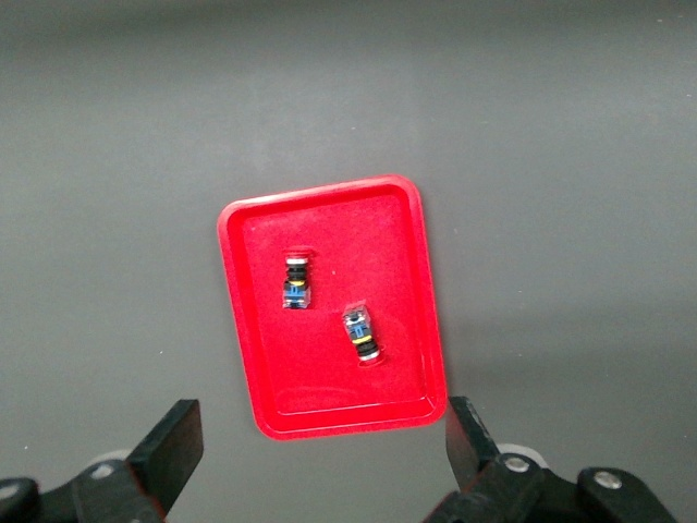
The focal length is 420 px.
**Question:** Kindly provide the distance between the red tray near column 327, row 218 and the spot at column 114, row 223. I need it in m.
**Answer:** 0.303 meters

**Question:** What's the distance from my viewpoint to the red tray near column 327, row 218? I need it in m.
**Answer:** 0.565 meters

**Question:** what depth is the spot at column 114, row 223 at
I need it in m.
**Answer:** 0.593 meters

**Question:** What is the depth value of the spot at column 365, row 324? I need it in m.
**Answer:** 0.547 meters

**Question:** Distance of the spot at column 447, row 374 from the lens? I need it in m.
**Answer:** 0.577 meters

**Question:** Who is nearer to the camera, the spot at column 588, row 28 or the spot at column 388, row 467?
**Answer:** the spot at column 588, row 28

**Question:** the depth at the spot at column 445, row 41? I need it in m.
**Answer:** 0.527 meters

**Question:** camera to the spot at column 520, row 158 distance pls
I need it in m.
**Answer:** 0.536 meters

